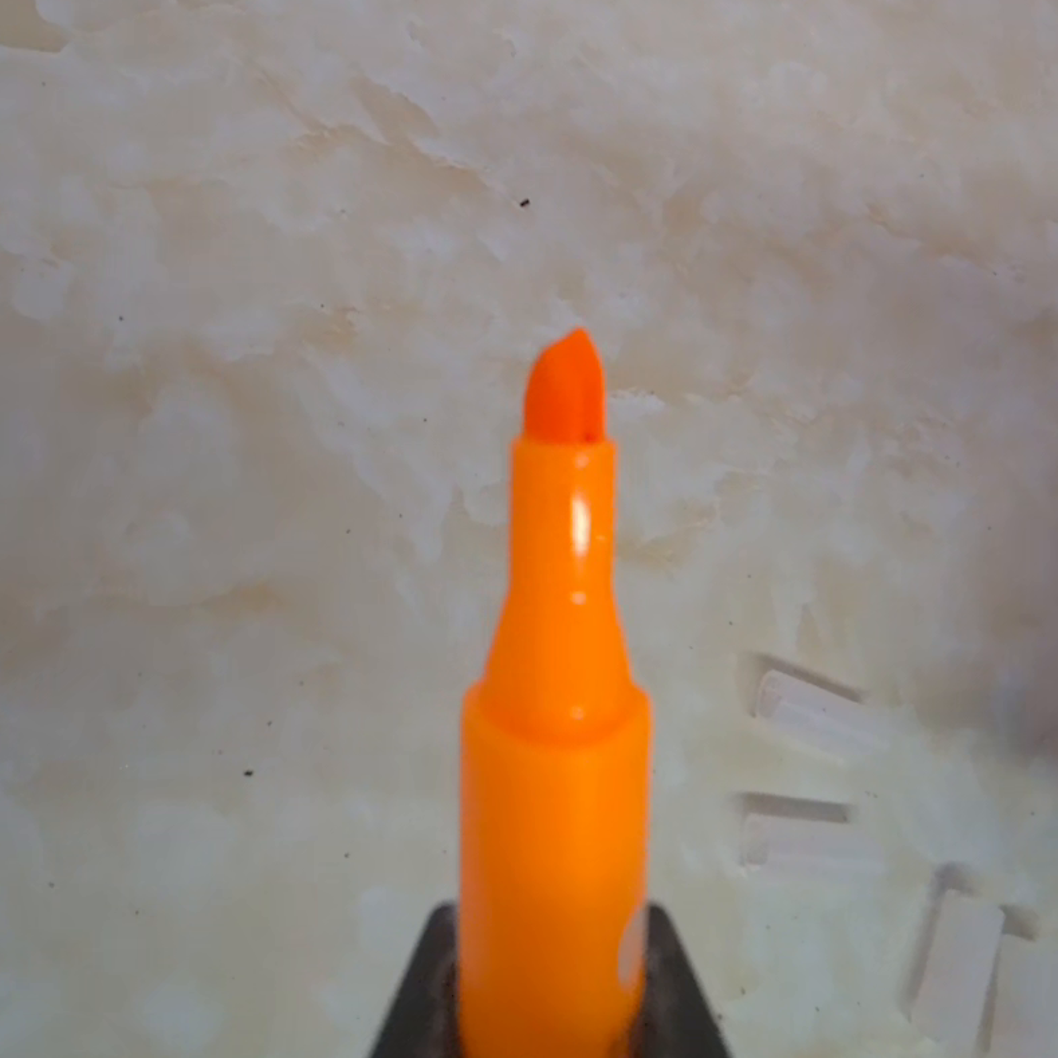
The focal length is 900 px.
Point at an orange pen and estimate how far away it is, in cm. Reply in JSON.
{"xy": [553, 726], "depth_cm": 6.4}
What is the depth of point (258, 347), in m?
0.244
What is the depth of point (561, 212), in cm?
28.8
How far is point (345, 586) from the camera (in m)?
0.233
